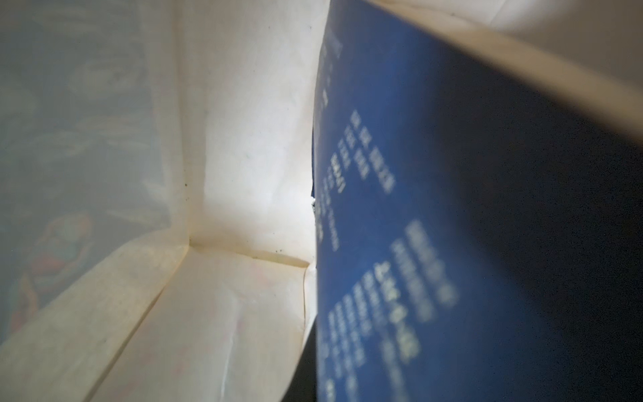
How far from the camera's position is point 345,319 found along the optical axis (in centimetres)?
6.4

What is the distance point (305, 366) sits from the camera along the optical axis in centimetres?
6.8

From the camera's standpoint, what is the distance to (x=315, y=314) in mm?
215

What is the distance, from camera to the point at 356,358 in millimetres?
58

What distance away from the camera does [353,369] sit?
0.058 meters
